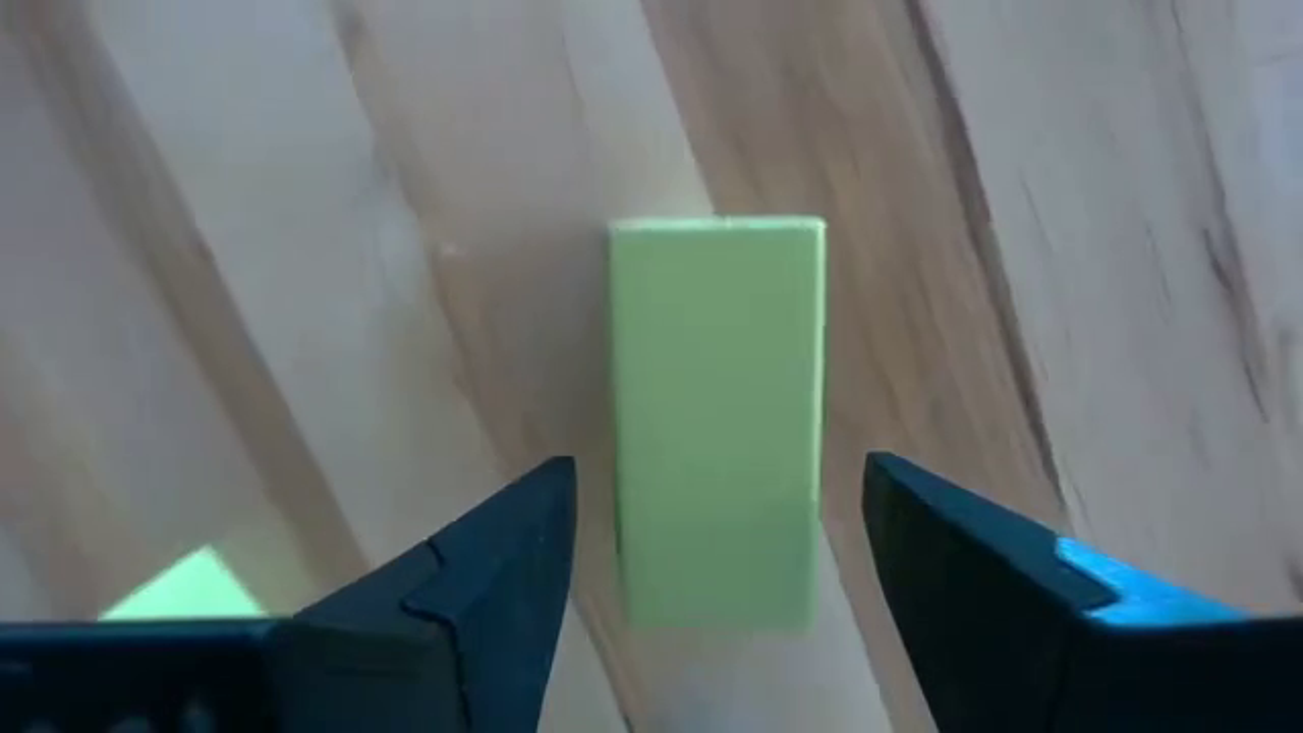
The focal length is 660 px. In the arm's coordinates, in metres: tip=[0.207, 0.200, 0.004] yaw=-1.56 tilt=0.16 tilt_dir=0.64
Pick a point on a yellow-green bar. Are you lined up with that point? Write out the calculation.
Yellow-green bar: at (717, 418)
Spot straight below the gripper: (725, 481)
Offset right in the image ≈ -0.002 m
Offset up in the image ≈ 0.015 m
Image right, in the arm's axes = (cos(yaw), sin(yaw)) = (cos(-1.56), sin(-1.56)) = (0.011, -1.000)
Image up, in the arm's axes = (-sin(yaw), cos(yaw)) = (1.000, 0.011)
Move = offset right × image right + offset up × image up = -0.002 × (0.011, -1.000) + 0.015 × (1.000, 0.011) = (0.015, 0.002) m
Goal = tip + move = (0.207, 0.200) + (0.015, 0.002) = (0.222, 0.202) m
Length of the move = √(0.015² + 0.002²) = 0.015 m
Lined up (within 0.02 m)? 0.015 < 0.02, so yes
